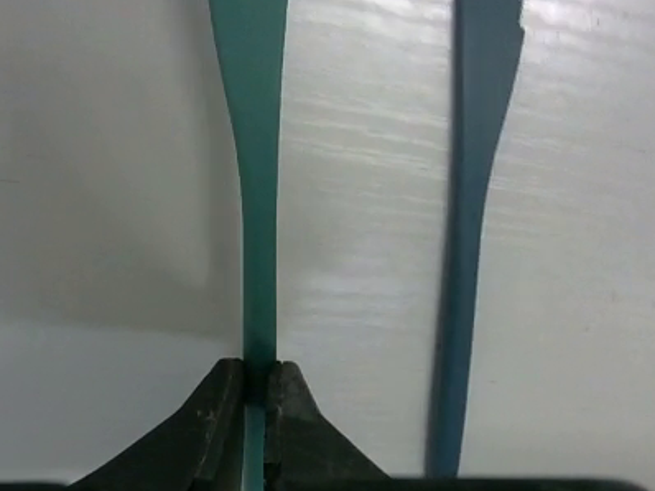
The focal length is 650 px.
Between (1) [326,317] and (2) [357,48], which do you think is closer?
(2) [357,48]

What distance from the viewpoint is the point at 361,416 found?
0.172 metres

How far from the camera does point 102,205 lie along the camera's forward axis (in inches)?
5.48

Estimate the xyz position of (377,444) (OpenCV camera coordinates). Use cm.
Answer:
(1.4, 5.5, 17.7)

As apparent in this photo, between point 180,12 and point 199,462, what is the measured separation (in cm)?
8.7

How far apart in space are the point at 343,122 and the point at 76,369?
0.089 meters

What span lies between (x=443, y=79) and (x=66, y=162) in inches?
3.22

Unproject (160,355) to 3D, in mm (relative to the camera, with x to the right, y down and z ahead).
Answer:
(-42, 27, 156)

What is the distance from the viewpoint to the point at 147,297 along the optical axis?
0.490 feet

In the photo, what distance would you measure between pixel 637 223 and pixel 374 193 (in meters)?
0.066

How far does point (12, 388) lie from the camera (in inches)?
6.06

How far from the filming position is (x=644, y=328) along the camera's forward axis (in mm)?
173

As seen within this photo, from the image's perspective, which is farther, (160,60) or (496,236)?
(496,236)

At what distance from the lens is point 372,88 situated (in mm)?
138

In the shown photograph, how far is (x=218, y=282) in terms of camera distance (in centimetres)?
15.0

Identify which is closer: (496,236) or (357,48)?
(357,48)

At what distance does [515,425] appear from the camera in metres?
0.181

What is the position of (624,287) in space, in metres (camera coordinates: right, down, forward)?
(0.075, 0.011, 0.167)

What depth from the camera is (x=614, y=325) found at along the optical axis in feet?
0.562

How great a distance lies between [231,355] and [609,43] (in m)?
0.110
